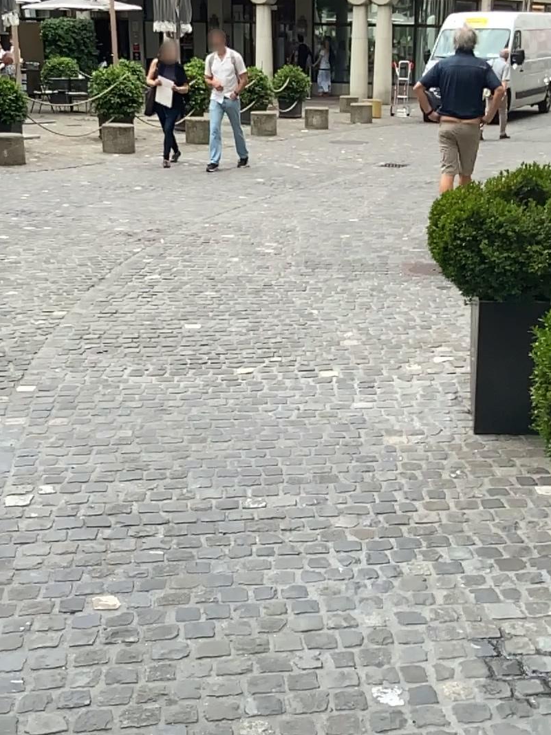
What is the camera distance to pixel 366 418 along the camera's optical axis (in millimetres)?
4952

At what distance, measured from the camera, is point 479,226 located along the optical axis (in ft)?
14.9

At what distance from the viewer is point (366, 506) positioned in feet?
13.0

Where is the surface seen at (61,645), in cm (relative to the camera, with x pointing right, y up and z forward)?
(-60, -77, 306)

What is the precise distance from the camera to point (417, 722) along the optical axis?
2629mm

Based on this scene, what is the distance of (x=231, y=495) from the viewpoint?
4.10 meters

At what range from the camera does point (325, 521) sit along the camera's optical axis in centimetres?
385

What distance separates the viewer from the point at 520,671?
9.33ft

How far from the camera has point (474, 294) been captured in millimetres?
4650

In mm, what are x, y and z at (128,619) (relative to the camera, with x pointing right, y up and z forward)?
(-428, -734, 3191)

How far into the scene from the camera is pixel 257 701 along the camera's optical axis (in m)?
2.74
